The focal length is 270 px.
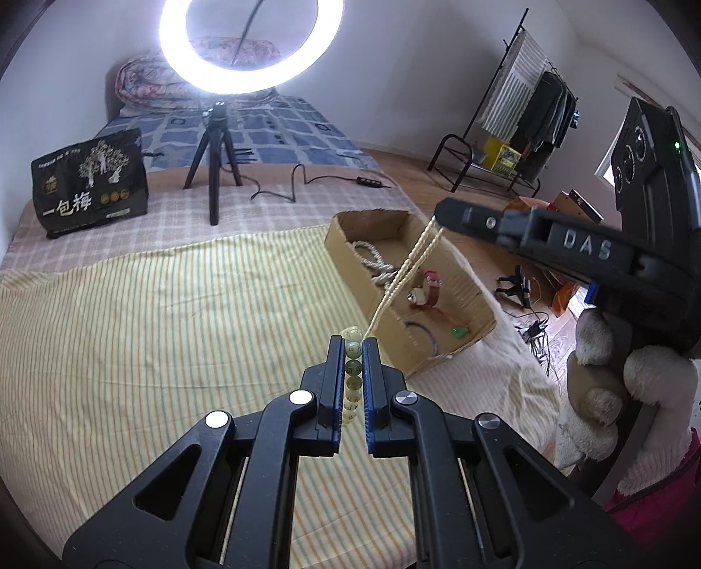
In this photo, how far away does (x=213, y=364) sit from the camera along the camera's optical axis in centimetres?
25.3

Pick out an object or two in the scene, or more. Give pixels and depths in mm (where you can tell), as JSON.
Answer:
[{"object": "pearl necklace", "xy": [412, 262]}, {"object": "cardboard box", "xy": [478, 301], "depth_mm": 390}, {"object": "pale green bead bracelet", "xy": [352, 350]}, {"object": "striped bedspread", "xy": [154, 328], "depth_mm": 250}]

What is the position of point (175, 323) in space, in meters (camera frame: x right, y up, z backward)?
(-0.208, -0.056, -0.266)

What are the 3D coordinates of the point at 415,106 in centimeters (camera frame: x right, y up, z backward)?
(48.6, 128.1, -170.6)

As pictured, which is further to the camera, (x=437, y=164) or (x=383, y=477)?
(x=437, y=164)

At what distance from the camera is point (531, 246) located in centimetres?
9.2

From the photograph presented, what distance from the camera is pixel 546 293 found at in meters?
1.32

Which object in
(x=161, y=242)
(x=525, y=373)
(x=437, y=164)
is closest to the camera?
(x=161, y=242)

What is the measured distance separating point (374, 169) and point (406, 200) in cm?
20.6

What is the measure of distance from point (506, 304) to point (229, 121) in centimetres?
136.8

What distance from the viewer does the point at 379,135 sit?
1.82 meters

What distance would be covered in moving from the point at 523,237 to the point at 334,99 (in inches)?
70.42

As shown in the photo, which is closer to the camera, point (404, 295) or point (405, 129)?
point (404, 295)

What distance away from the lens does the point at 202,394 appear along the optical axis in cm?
22.8

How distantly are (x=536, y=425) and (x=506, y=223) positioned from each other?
40.2 centimetres

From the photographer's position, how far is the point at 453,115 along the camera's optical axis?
186.4 centimetres

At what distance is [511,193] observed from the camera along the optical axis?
2579 millimetres

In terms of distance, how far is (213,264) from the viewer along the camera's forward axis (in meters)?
0.34
